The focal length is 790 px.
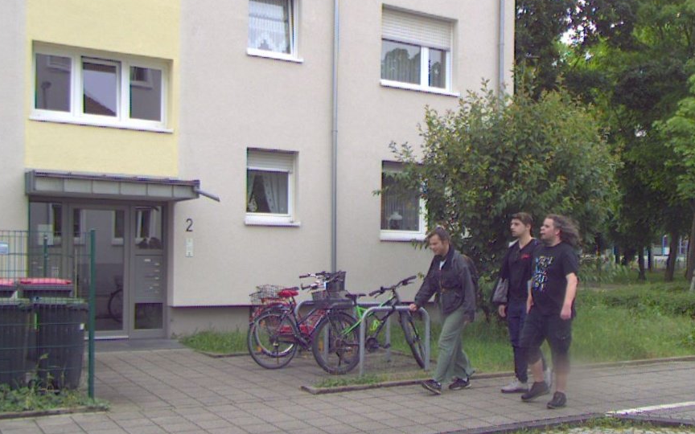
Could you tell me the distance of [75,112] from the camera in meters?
12.3

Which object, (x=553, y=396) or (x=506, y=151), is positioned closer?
(x=553, y=396)

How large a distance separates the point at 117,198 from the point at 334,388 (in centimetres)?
602

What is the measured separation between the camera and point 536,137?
1183cm

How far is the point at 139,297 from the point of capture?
13.0 meters

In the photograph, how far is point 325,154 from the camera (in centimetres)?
1418

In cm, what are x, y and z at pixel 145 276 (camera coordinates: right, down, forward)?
(-327, 94, 1284)

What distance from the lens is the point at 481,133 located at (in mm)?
11491

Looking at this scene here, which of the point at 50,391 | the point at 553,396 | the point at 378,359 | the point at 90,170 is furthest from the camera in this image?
the point at 90,170

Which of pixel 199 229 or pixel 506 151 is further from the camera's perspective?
pixel 199 229

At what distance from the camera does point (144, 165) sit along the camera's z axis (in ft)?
41.2

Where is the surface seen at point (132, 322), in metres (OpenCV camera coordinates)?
(-3.91, 1.85, 14.35)

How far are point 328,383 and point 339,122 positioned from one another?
6.96 m

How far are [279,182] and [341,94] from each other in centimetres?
189

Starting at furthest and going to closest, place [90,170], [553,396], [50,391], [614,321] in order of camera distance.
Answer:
[90,170]
[614,321]
[553,396]
[50,391]

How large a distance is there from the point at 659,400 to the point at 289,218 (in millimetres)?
7413

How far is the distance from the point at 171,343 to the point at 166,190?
2187 mm

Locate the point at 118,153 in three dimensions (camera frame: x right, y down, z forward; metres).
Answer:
(-3.54, -0.94, 12.34)

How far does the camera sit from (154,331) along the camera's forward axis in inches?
505

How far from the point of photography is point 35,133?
38.6 feet

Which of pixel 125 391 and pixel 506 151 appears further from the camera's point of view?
pixel 506 151

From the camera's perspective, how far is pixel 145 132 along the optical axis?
1258cm

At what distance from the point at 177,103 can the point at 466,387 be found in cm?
694
